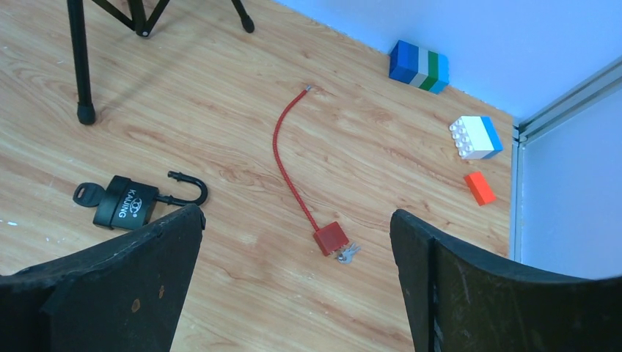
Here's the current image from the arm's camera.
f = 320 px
1. How big is the depth gap between the spot at (375, 20) and the spot at (89, 48)? Answer in a sentence.
Subtracting the depth of the spot at (89, 48) from that of the spot at (375, 20) gives 11.9cm.
2. How far back from the lens is the spot at (212, 322)? Answer in a sentence.
In this image, the depth of the spot at (212, 322) is roughly 32.9cm.
3. The spot at (430, 85) is how far from the camera? Answer in a sentence.
The depth of the spot at (430, 85) is 55.2cm.
4. From this vantage point, how far off is the spot at (375, 279)? Answer in a sentence.
The z-distance from the camera to the spot at (375, 279) is 39.3cm.
5. Tell me the distance from the viewpoint to the spot at (576, 170). Answer in a sentence.
Along the camera's viewing axis, the spot at (576, 170) is 47.1cm out.
6. How far is the spot at (375, 279) away from the spot at (212, 322)? Answer in a sentence.
Measured point to point, the spot at (375, 279) and the spot at (212, 322) are 19.8cm apart.
